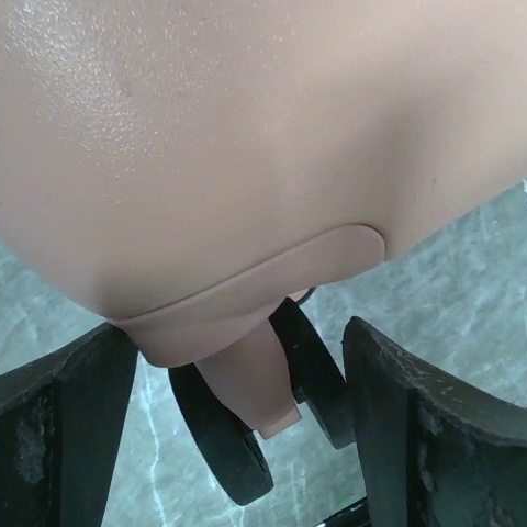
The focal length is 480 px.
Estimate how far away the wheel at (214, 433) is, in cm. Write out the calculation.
Physical size: about 1.6 cm
Opposite edges: (195, 444), (239, 419)
Size in pixels = sqrt((239 - 195)^2 + (444 - 419)^2) = 51 px
Depth = focal length * physical size / size in pixels = 480 * 1.6 / 51 = 15.1 cm
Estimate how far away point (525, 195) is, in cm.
34.2
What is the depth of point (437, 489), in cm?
7.1
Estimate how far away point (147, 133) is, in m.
0.08
